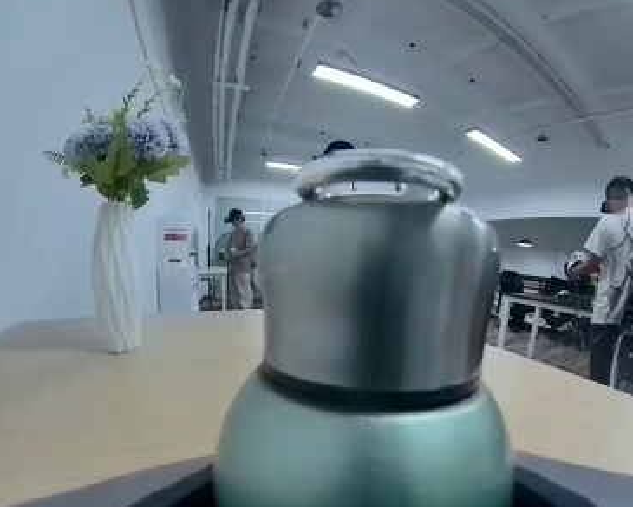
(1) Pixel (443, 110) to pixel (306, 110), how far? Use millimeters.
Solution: approx. 2485 millimeters
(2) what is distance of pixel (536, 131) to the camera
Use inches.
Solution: approx. 152.1 inches
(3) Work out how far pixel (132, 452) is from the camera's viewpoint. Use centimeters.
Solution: approx. 15.1 centimeters
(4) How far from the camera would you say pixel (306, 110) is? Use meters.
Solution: approx. 4.979 meters
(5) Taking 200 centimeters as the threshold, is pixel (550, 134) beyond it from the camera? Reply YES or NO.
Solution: YES
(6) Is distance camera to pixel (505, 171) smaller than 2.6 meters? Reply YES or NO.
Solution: NO
